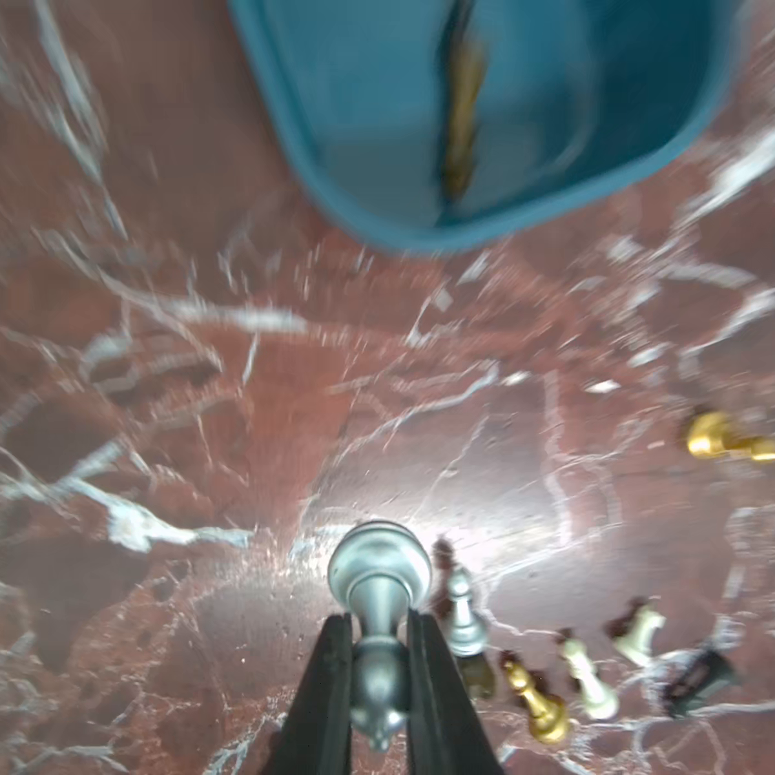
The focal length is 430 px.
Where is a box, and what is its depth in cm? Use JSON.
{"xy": [342, 101], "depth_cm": 19.1}
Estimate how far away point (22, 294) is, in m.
0.19
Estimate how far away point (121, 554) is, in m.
0.21
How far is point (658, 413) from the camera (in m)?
0.24
